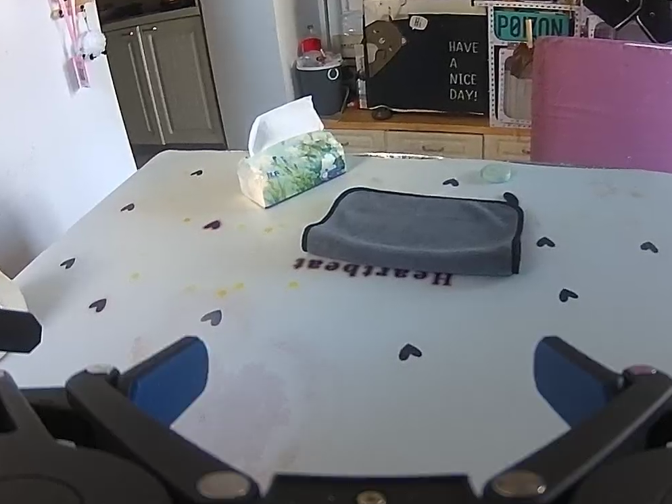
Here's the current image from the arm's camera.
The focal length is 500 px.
Ignore everything else; how wide is the tissue box? (in millimeters)
Around 91 mm.

I'd like to know the distance between the grey towel at (403, 231) and the tissue box at (291, 166). (in millimeters)
Around 233 mm.

how long is the tissue box actually, not in the image
(in millimeters)
Around 189 mm.

From this vantage point, how far off is the tissue box? (in millimeters)
Around 831 mm.

